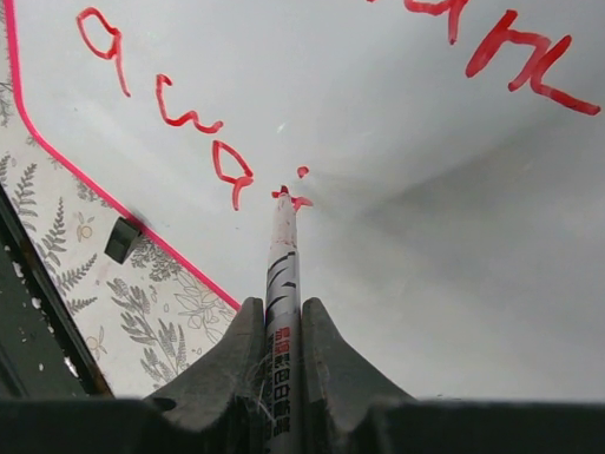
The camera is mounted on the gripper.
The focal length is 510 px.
Depth-wise, of the white marker at (280, 298) and the surface at (145, 392), the nearer is the white marker at (280, 298).
A straight line from the surface at (185, 61) to the white marker at (280, 298) would be 0.117 m long.
Seen from the camera, the surface at (4, 216) lies at a depth of 0.332 m.
From the surface at (194, 341) to the surface at (145, 392) it is 0.048 m.
Seen from the camera, the surface at (194, 341) lies at a depth of 0.318 m.
